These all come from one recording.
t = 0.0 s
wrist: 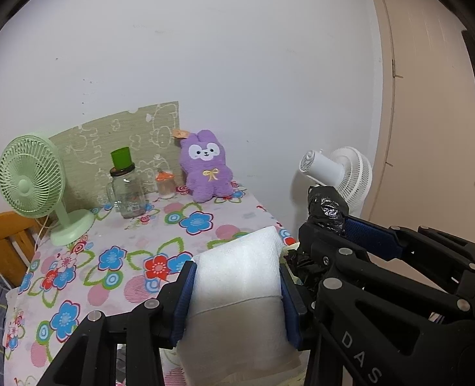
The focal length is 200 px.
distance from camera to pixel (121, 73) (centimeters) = 43.4
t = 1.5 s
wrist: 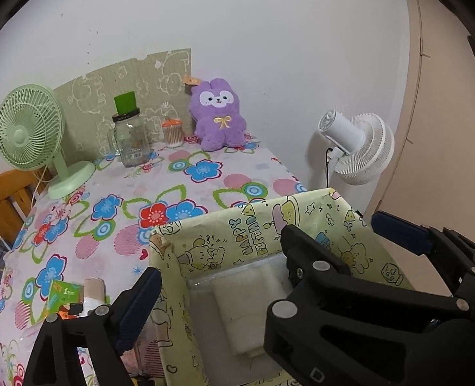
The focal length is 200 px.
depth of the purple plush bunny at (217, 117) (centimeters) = 47.4
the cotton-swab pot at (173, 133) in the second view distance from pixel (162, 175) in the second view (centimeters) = 15.6
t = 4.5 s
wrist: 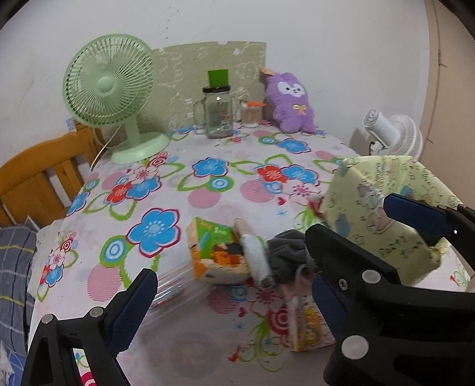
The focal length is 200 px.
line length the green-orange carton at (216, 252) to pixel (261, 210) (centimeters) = 11.7
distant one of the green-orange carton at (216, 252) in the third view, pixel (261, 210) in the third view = pixel (261, 210) in the third view
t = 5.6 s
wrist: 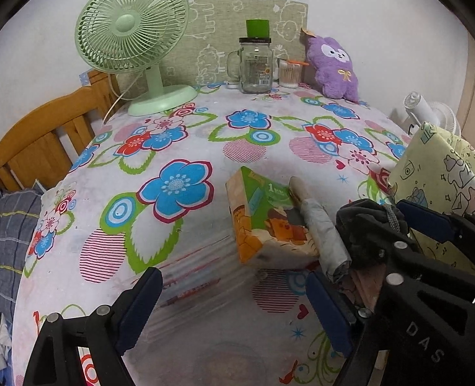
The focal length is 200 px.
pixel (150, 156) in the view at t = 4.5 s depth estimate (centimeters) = 45.7
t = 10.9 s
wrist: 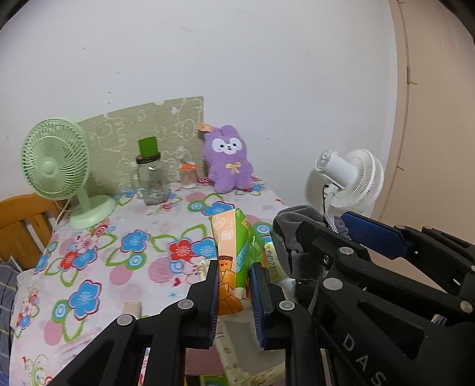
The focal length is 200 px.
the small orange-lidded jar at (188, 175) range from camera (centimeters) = 59.2
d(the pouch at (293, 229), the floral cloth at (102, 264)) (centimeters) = 39.7
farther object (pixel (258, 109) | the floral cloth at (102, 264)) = pixel (258, 109)
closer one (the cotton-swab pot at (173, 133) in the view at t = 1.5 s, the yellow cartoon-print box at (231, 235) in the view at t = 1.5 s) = yellow cartoon-print box
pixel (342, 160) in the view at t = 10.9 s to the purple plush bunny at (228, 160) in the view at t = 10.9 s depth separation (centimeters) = 9.5
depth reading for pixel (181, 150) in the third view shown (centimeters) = 47.2
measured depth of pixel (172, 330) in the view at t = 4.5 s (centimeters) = 15.2
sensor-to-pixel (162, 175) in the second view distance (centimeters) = 41.1
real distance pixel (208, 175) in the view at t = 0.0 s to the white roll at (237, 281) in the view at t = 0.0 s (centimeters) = 46.5
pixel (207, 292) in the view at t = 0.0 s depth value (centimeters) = 8.5
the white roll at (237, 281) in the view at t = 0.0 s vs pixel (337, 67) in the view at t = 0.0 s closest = white roll at (237, 281) in the view at t = 0.0 s
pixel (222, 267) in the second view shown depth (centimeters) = 20.6
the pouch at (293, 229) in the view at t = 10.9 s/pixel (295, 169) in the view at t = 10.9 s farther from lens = pixel (295, 169) in the view at t = 10.9 s
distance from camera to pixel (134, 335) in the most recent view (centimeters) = 5.2
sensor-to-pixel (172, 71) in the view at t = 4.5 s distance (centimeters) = 49.6
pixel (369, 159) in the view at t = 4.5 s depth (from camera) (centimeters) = 21.7
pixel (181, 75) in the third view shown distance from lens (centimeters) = 51.2
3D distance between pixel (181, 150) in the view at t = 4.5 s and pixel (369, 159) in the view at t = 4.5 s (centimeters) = 40.3
